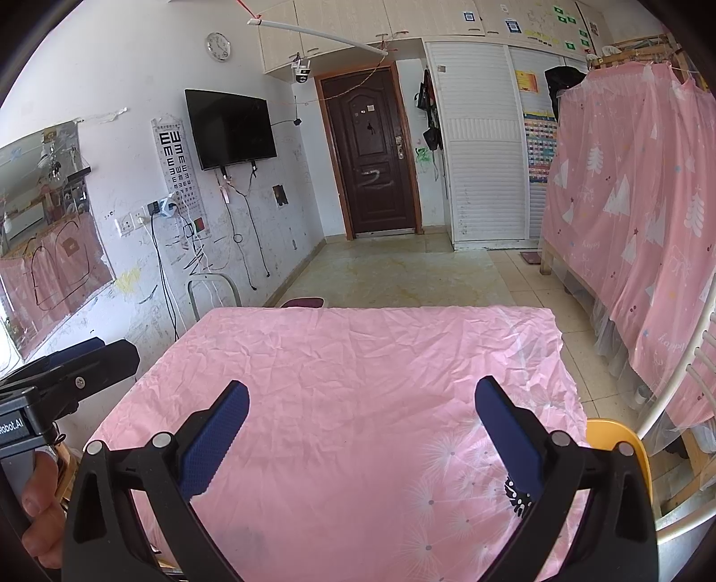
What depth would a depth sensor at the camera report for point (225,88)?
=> 1.29 m
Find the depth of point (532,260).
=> 2.00 m
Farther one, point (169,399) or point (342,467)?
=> point (169,399)
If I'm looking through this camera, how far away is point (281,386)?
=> 0.29 m
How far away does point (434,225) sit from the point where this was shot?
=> 2.96 m
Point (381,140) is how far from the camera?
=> 2.58 m
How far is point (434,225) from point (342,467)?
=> 3.08 m
